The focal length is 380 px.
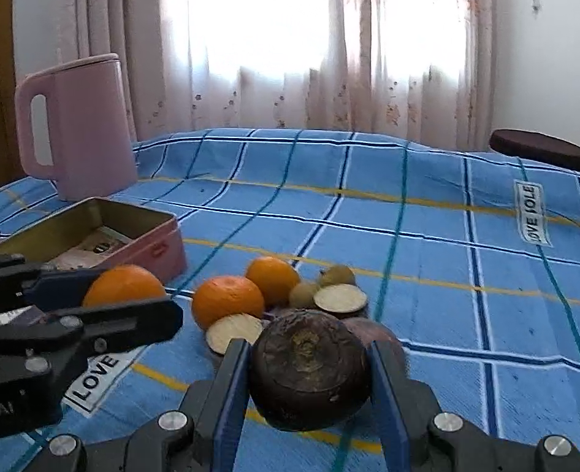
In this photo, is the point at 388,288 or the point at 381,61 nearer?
the point at 388,288

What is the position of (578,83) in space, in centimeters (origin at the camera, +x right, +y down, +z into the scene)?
(174.4, -96.6, 166.0)

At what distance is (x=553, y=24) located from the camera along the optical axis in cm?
164.6

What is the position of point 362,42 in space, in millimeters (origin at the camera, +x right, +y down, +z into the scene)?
(300, -834, 1444)

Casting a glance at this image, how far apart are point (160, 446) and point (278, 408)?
0.137 ft

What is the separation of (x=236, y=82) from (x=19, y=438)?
1292mm

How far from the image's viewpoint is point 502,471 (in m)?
0.057

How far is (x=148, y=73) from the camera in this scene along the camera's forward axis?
3.422ft

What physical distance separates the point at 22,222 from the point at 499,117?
2603mm

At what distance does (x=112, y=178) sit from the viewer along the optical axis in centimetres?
52.6

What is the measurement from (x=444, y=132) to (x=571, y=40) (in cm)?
110.9

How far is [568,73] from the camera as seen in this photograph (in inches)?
66.83

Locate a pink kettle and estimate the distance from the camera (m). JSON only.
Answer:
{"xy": [76, 131], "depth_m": 0.475}

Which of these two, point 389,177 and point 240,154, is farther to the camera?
point 240,154

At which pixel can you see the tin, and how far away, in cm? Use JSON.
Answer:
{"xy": [143, 252], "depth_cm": 27.3}

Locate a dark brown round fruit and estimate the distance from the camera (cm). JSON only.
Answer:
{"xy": [310, 370], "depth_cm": 10.3}

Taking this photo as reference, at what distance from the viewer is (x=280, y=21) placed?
1.245 meters

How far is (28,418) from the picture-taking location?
2.82 inches

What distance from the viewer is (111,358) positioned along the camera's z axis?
21.6 cm

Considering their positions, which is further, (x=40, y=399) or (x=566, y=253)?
(x=566, y=253)
